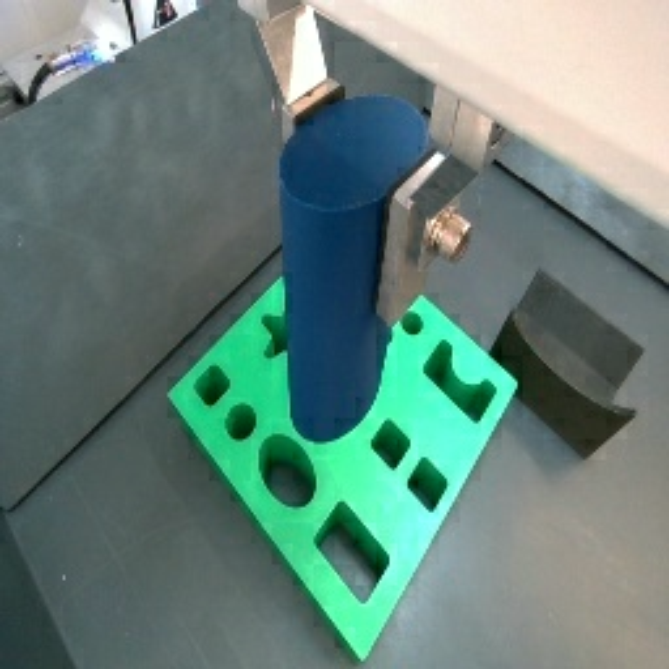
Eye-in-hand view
> Can you tell how far the dark brown notched block at pixel (576, 354) is from the camera?
44.5cm
> Camera distance of point (461, 317)?
47.1cm
> Point (228, 435) — depth?
35.4cm
> Judge whether point (427, 625) lies more than 80cm away from the camera. (Y/N)
N
> What's the depth of point (584, 563) in this frame?
36.2cm
> For this image, determine the depth of point (429, 317).
40.9cm
> distance camera point (192, 453)
39.6cm
